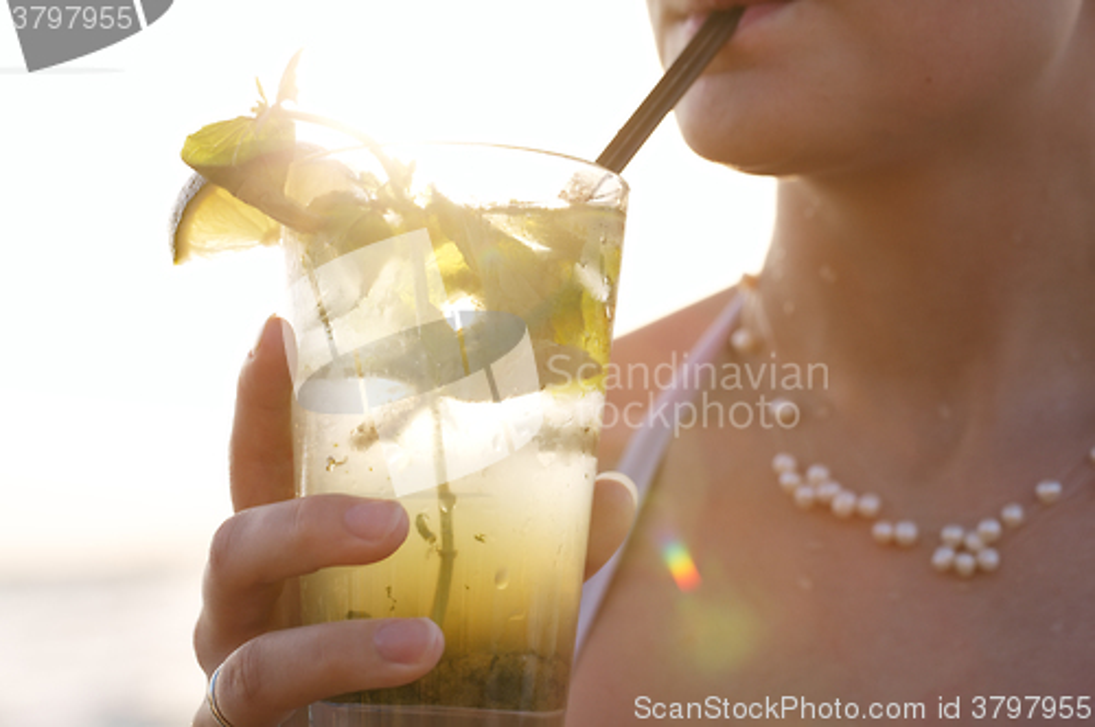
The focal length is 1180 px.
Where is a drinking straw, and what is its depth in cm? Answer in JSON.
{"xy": [671, 88], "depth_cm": 32.8}
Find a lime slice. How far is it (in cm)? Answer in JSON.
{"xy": [215, 222], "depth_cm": 29.4}
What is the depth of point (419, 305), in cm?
25.5
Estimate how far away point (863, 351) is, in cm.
46.1
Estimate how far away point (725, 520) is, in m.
0.438
